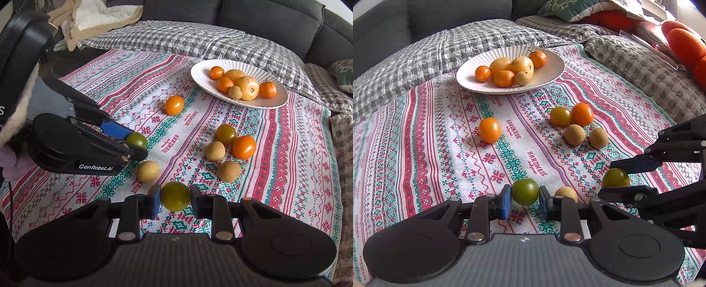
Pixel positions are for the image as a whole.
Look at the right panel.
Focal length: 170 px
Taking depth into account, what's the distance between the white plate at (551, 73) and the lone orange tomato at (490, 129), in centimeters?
The distance of the white plate at (551, 73) from the lone orange tomato at (490, 129) is about 16.6 centimeters.

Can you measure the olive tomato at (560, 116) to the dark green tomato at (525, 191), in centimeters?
In the real scene, the olive tomato at (560, 116) and the dark green tomato at (525, 191) are separated by 12.7 centimeters, point to point.

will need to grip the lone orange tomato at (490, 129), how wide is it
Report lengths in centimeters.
For the lone orange tomato at (490, 129), the width is 3.1 centimeters.

